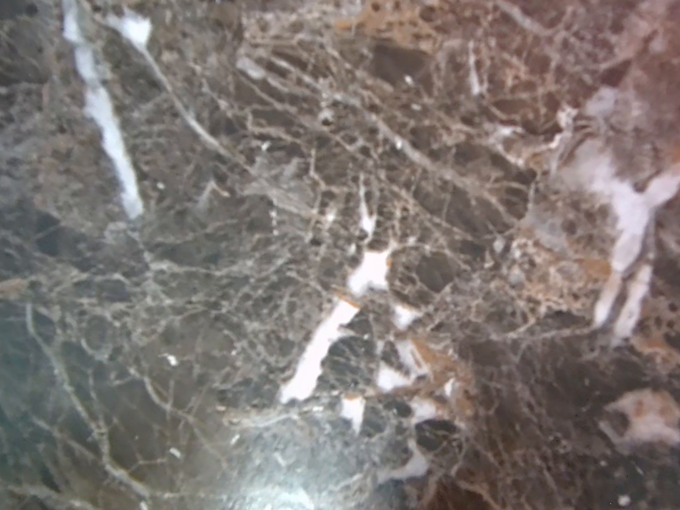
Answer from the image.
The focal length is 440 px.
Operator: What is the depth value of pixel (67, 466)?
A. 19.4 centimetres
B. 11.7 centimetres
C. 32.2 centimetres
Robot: B. 11.7 centimetres
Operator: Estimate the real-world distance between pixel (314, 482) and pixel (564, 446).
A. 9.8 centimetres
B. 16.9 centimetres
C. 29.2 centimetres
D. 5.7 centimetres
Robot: D. 5.7 centimetres
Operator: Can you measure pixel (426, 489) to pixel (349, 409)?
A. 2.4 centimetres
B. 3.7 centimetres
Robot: A. 2.4 centimetres
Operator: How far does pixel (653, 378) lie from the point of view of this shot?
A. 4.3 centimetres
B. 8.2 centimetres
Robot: B. 8.2 centimetres
